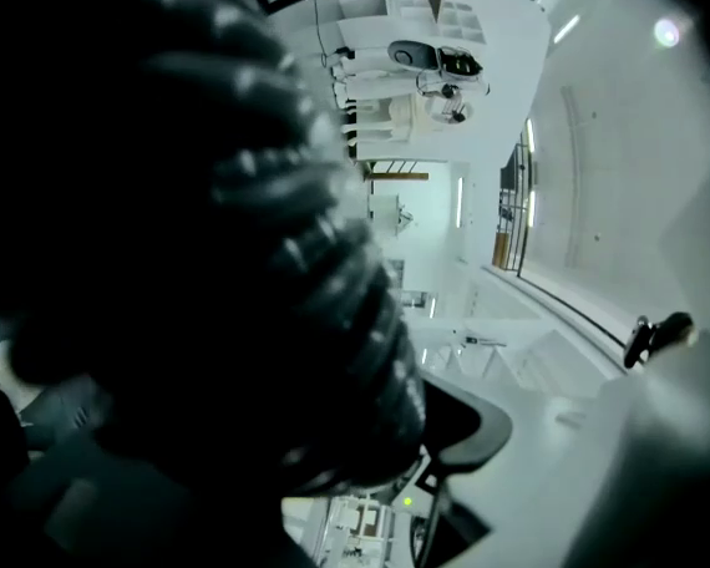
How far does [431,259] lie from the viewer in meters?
5.136

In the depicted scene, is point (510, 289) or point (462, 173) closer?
point (510, 289)

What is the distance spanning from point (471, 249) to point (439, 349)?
3569 mm

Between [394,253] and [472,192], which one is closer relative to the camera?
[472,192]

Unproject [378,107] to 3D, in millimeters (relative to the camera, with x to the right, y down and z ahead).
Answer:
(293, -2062, 1705)

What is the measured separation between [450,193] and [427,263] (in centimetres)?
201.9

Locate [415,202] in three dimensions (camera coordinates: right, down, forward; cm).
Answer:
(162.3, -216.4, 467.0)

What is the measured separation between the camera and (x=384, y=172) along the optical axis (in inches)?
138.06

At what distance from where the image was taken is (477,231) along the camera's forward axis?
155.26 inches

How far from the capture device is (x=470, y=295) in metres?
4.086

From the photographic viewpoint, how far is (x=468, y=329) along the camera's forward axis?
1618 millimetres

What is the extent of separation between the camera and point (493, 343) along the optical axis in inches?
61.68

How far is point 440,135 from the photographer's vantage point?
189.6 cm

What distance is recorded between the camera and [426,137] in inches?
76.17

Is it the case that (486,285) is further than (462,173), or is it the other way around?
(462,173)

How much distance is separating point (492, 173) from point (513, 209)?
1.058 meters

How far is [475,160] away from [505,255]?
290.3 cm

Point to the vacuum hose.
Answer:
(253,270)
